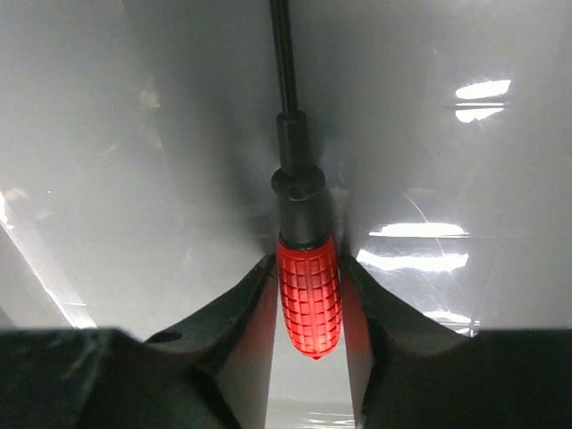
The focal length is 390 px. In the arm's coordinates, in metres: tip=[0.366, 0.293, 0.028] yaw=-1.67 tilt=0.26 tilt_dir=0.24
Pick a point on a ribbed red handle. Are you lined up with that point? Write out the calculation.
Ribbed red handle: at (309, 299)
Going straight down, the gripper lands at: (307, 263)
Offset right in the picture: about 0.003 m
Offset up in the picture: about -0.006 m
Picture right, in the arm's axes = (cos(yaw), sin(yaw)) = (cos(-1.67), sin(-1.67)) = (-0.099, -0.995)
Picture up, in the arm's axes = (-sin(yaw), cos(yaw)) = (0.995, -0.099)
Move = offset right * picture right + offset up * picture up = 0.003 * (-0.099, -0.995) + (-0.006) * (0.995, -0.099) = (-0.006, -0.002) m
Target = tip + move = (0.366, 0.293) + (-0.006, -0.002) = (0.360, 0.291) m
Length of the move = sqrt((-0.006)^2 + (-0.002)^2) = 0.006 m
Lined up (within 0.02 m)? 0.006 < 0.02, so yes
